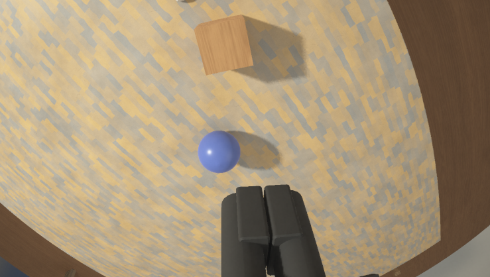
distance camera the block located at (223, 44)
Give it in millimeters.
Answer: 283 mm
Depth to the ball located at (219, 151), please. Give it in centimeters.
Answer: 36.1 cm
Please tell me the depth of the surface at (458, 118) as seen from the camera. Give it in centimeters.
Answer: 145.8 cm
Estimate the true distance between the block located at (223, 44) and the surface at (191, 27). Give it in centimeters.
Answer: 7.5 cm
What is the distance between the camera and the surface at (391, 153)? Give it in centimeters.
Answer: 46.7 cm
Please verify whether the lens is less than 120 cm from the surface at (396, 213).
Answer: yep
